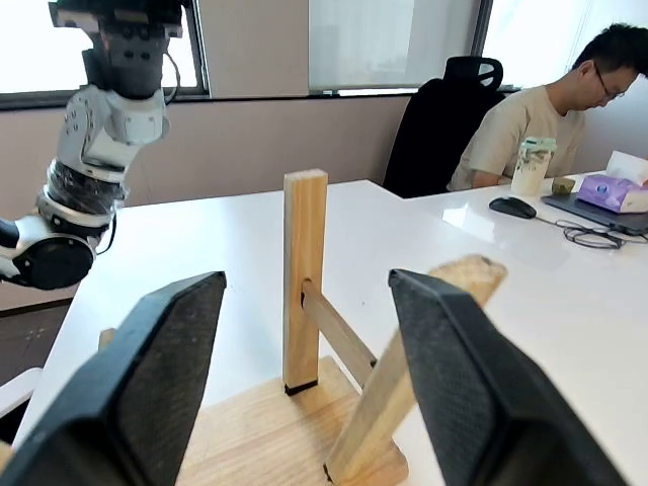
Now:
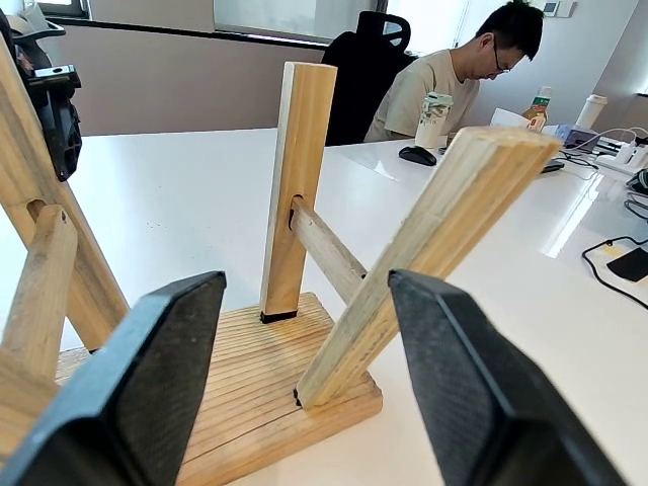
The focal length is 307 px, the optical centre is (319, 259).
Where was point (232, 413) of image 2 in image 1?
out of view
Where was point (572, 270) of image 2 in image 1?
out of view
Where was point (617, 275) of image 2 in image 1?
out of view
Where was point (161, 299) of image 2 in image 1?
on the gripper
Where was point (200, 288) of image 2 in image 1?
on the gripper
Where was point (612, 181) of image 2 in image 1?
out of view
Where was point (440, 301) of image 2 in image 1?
on the gripper
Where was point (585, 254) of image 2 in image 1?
out of view
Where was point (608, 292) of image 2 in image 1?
out of view
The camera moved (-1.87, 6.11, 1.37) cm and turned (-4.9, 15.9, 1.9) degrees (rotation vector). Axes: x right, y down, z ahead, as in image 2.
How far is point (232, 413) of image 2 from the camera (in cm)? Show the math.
Match in image 1: out of view, so can't triangulate
Depth by eye: about 20.2 cm
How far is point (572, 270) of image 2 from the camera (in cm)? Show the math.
Match in image 1: out of view, so can't triangulate
Depth by eye: about 40.4 cm
